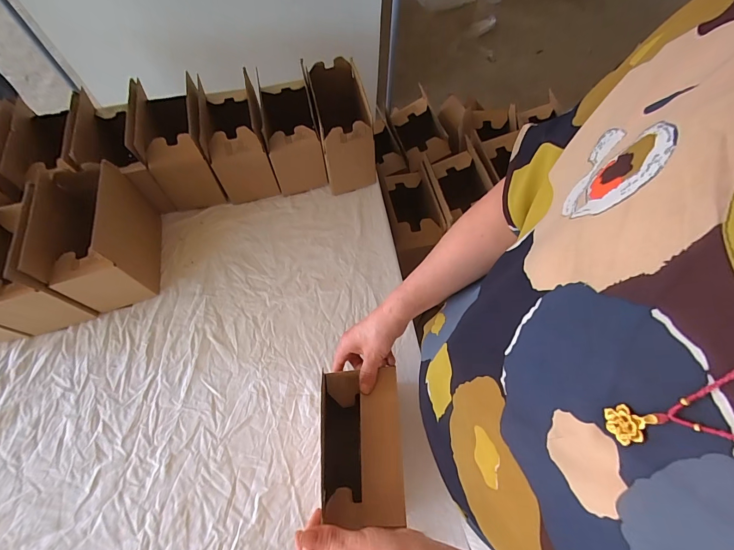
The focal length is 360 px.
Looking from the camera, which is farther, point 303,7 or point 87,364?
point 303,7

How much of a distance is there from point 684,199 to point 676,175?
14 millimetres

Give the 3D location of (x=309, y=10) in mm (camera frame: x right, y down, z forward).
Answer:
(-115, -532, 723)

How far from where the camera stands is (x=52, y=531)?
0.529m

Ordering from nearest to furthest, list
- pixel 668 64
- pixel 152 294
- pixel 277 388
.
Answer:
pixel 668 64 < pixel 277 388 < pixel 152 294

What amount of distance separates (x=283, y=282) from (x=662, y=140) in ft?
2.069

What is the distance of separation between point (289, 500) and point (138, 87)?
0.833 m

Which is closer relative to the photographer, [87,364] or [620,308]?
[620,308]

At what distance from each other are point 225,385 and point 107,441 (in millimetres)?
198

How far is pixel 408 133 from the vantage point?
1.089 m

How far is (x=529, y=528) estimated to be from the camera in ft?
0.814

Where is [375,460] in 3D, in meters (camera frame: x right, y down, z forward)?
(0.012, 0.244, 0.471)

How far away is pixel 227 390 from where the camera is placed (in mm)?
622

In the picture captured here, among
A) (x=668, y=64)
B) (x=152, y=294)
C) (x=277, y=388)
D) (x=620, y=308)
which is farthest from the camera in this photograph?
(x=152, y=294)

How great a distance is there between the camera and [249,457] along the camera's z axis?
574 mm

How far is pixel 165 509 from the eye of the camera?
1.778 ft

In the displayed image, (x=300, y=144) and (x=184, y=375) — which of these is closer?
(x=184, y=375)

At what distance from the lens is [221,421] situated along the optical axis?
0.598 m

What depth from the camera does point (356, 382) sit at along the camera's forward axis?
1.675 ft

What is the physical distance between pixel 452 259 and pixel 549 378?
22.9 centimetres

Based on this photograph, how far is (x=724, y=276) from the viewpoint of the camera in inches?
5.41

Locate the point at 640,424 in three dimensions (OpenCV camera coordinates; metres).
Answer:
(0.128, 0.070, 0.166)

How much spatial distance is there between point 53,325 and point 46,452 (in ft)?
0.714
